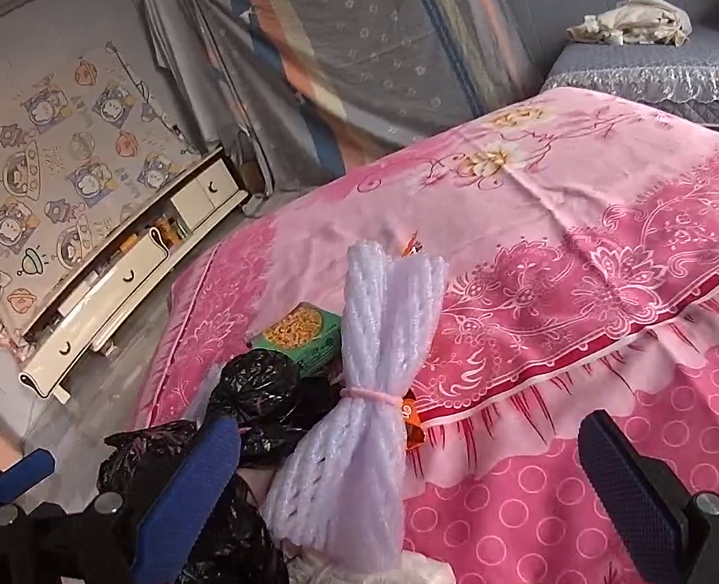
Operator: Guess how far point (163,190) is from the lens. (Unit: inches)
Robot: ~94.0 in
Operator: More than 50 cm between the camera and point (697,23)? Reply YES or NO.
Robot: YES
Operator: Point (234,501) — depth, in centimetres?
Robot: ~15.2 cm
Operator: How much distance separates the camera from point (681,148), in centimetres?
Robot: ~31.2 cm
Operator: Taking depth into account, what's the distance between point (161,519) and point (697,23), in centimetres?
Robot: ~226.5 cm
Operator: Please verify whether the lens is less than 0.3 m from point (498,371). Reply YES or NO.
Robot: YES
